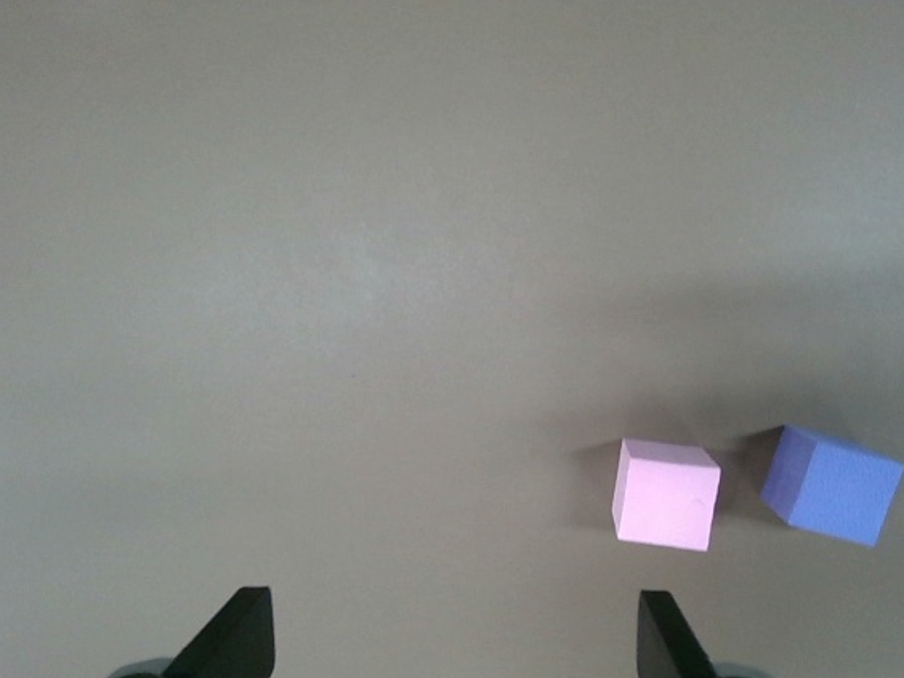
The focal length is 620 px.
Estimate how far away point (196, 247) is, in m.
0.49
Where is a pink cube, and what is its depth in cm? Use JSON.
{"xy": [665, 496], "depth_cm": 43.0}
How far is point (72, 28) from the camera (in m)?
0.47
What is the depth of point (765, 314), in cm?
46.3
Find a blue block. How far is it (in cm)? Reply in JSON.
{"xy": [829, 484], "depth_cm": 41.8}
